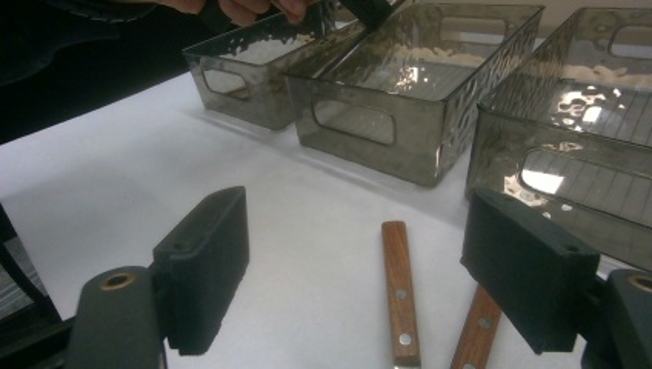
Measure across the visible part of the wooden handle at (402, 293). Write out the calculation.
Physical span ≈ 1.4 cm
Edge pixels: (388, 295), (413, 293)
Span in pixels = √((413 - 388)² + (295 - 293)²) = 25 px
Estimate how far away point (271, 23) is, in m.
0.496
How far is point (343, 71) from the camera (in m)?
0.374
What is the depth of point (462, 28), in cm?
42.5
